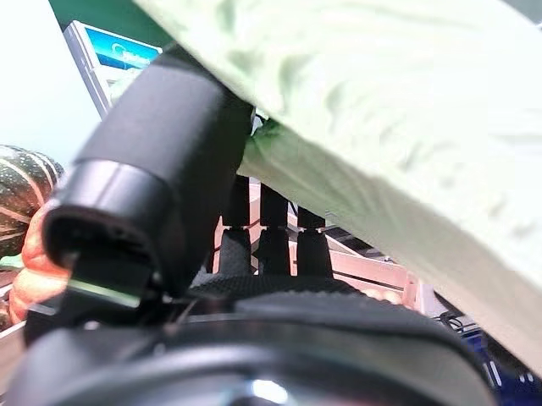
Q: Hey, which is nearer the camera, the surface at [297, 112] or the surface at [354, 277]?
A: The surface at [297, 112].
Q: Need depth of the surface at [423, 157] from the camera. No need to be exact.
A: 73 mm.
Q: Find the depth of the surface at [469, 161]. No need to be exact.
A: 71 mm.
